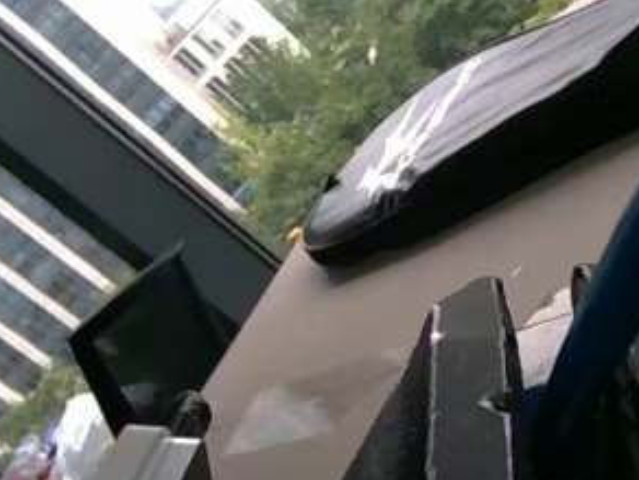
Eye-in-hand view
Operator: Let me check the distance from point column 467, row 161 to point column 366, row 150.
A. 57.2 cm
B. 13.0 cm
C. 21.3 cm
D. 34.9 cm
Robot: C. 21.3 cm
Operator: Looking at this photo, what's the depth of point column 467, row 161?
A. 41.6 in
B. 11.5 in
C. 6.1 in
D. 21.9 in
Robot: D. 21.9 in
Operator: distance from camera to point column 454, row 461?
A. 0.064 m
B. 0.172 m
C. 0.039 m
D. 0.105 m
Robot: A. 0.064 m
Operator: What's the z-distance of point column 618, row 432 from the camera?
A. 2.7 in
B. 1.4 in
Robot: A. 2.7 in
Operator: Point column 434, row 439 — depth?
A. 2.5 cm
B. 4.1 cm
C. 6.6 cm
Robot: C. 6.6 cm
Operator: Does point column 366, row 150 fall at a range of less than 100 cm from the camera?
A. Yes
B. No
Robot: A. Yes
